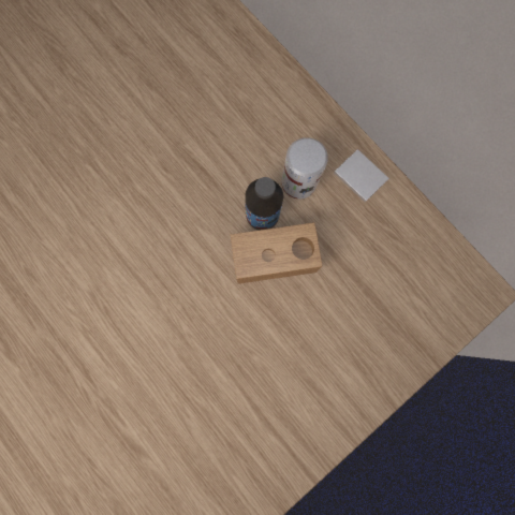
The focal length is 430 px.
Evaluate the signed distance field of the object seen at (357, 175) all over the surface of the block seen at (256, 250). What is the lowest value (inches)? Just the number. 5
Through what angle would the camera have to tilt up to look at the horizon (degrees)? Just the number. 80
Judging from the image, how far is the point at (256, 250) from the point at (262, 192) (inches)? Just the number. 4
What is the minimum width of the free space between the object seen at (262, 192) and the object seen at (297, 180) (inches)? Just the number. 1
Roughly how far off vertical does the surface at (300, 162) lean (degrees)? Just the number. 90
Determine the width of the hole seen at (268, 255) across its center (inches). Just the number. 1
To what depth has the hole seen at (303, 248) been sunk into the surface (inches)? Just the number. 1
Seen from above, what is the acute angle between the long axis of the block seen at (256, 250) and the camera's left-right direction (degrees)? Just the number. 8
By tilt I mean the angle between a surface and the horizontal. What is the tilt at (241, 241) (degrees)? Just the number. 0
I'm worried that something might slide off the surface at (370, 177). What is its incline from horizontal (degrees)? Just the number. 0
